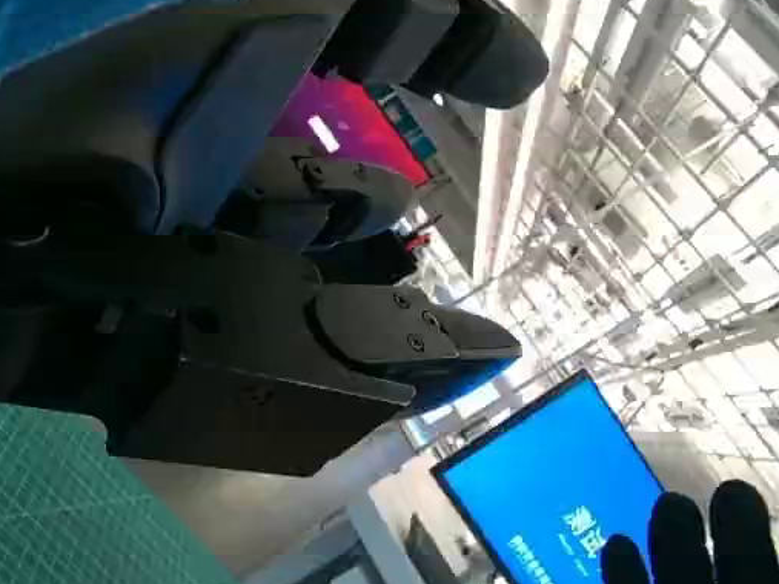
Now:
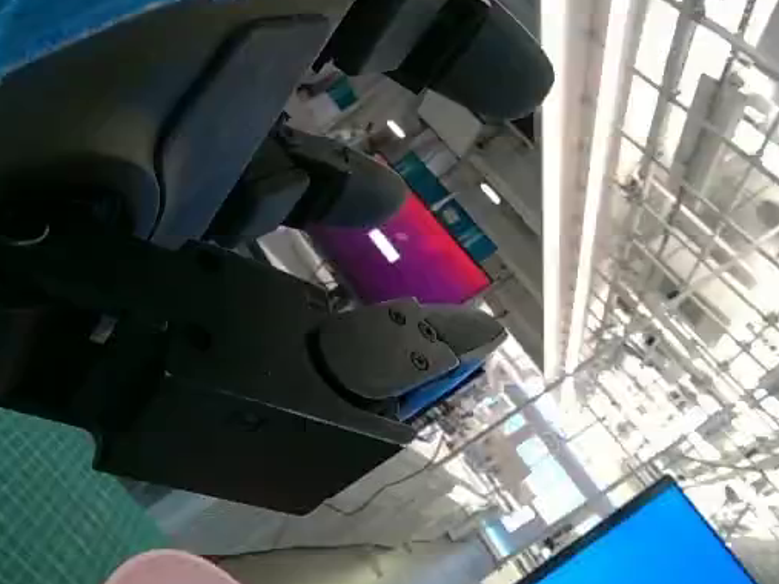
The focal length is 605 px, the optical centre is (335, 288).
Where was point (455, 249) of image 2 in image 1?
[398, 145]
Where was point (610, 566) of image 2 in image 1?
[521, 451]
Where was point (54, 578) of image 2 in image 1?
out of view
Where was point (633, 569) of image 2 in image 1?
[542, 453]
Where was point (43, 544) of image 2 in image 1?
out of view
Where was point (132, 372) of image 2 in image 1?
on the gripper
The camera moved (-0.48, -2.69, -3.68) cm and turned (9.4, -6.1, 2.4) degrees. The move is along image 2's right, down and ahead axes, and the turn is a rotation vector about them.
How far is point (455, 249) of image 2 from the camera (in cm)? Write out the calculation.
Same point in image 1: (398, 145)
Lens distortion: small
With the camera's turn undone = (398, 145) rotated by (-9.4, 6.1, -2.4) degrees = (458, 242)
Parallax in y = 242 - 249 = -7 px, too small to triangulate
Depth by eye: about 185.0 cm
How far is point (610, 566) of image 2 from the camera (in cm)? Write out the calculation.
Same point in image 1: (521, 451)
Lens distortion: small
With the camera's turn undone = (521, 451) rotated by (-9.4, 6.1, -2.4) degrees = (618, 563)
Parallax in x = 618 - 610 = 8 px, too small to triangulate
Depth by eye: about 106.8 cm
